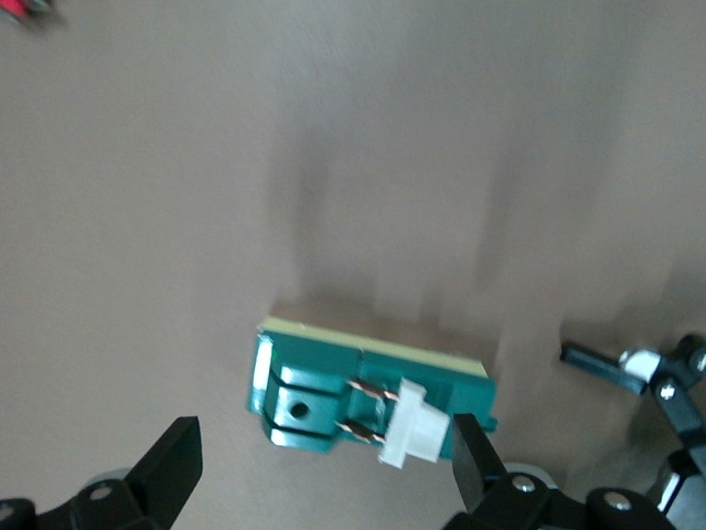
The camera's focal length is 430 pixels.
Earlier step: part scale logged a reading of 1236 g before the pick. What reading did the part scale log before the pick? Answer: 1236 g
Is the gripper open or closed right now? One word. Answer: Open
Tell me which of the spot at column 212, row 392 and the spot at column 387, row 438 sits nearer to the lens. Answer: The spot at column 387, row 438.
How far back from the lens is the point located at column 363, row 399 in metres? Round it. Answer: 0.20 m.
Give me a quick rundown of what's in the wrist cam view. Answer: A teal plastic part with a cream edge, a white plastic piece and copper-coloured metal bits lies on a plain grey-beige surface. Black gripper fingers come in from the bottom left and bottom right, and another black jointed mechanism shows at the right edge. A bit of something red is cut off at the top left corner.
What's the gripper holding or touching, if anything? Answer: It isn't holding anything, though the right finger is right by the teal part and may be touching it.
